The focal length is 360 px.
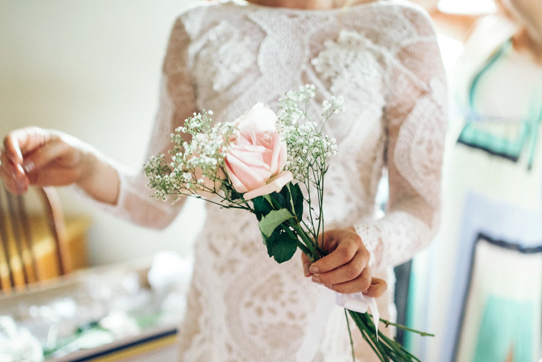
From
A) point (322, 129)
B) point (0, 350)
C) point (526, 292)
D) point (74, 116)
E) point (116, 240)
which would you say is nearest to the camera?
point (322, 129)

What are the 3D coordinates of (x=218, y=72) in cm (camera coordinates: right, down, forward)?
(-7, -15, 49)

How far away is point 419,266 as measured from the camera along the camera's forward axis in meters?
0.70

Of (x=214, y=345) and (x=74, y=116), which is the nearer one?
(x=214, y=345)

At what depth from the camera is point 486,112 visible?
55 centimetres

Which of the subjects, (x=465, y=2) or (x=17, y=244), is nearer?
(x=465, y=2)

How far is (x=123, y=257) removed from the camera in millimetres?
1088

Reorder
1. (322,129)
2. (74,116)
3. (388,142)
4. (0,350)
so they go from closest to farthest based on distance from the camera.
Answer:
(322,129) → (388,142) → (0,350) → (74,116)

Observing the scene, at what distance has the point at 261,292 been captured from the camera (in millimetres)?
507

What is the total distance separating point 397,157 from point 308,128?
174 mm

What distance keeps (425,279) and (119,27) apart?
2.76 feet

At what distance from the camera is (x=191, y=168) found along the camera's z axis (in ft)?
0.97

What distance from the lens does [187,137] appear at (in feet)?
1.38

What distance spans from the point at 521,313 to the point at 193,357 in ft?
1.77

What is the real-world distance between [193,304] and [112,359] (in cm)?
31

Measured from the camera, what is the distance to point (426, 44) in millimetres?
427

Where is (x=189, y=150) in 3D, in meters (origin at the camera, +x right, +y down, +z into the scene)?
(-0.07, -0.02, 0.29)

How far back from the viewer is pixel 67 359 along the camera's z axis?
72 cm

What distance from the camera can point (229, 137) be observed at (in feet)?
0.97

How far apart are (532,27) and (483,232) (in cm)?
31

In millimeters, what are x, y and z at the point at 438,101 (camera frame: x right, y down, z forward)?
(197, -93, 423)

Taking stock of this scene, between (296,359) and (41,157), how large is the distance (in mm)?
416

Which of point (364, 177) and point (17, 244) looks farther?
point (17, 244)
